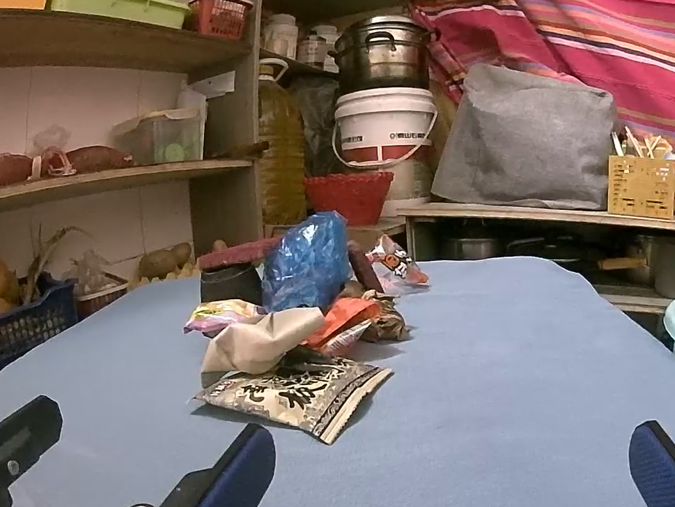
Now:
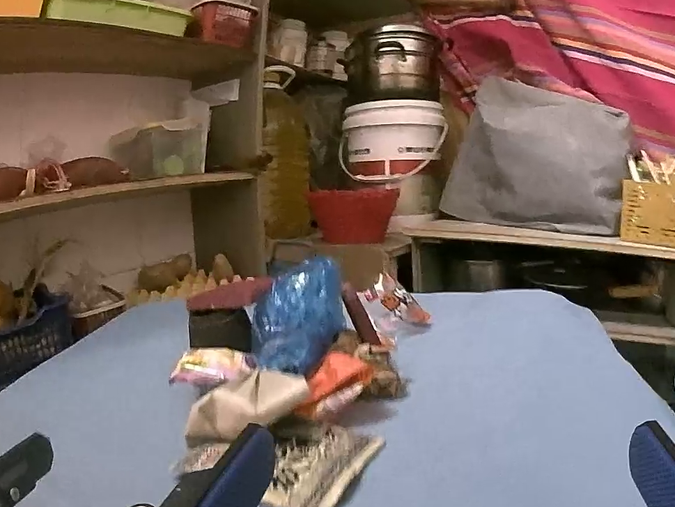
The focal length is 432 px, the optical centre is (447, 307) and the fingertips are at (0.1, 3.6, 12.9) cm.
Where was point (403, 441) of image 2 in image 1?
[410, 372]
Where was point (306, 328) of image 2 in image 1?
[315, 277]
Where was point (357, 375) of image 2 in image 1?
[366, 311]
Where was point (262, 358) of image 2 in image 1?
[273, 306]
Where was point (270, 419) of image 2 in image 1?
[286, 345]
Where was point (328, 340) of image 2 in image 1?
[335, 289]
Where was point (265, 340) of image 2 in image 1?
[275, 290]
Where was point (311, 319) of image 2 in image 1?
[319, 267]
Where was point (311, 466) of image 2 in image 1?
[326, 385]
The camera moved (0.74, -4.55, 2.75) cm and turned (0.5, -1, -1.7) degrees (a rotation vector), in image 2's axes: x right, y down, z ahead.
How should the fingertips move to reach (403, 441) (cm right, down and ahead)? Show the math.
Same point in image 1: (410, 372)
Lens distortion: too large to triangulate
Depth: about 29.7 cm
Right of the camera: about -3.1 cm
Down from the camera: about 9.6 cm
Offset = (right, down, depth) - fingertips = (-3.1, 9.6, 29.7) - (0.1, 3.6, 12.9) = (-3.2, 6.0, 16.8) cm
Between the fingers? no
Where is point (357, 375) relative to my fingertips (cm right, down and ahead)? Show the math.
Same point in image 1: (366, 311)
Lens distortion: small
Without the rotation = (366, 311) rotated by (-0.5, 1, 1.7) degrees = (374, 312)
Shift in y = 312 - 375 = -63 px
Pixels from centre = 312 - 307 = 5 px
Depth = (focal length * move down - pixels from centre * move ahead) / shift = (432 * (-4.55) - 5 * 2.75) / (-63) = (-1965.6 - 13.75) / (-63) = -1979.35 / (-63) = 31.4 cm
Right of the camera: about -6.7 cm
Down from the camera: about 5.0 cm
Offset = (right, down, depth) - fingertips = (-6.7, 5.0, 31.4) - (0.1, 3.6, 12.9) = (-6.8, 1.4, 18.5) cm
Between the fingers? no
